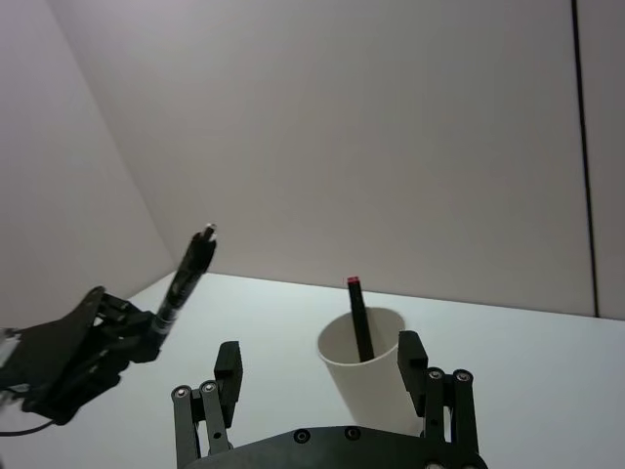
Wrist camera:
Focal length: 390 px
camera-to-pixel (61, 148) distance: 33.1 in
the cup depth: 12.9 in
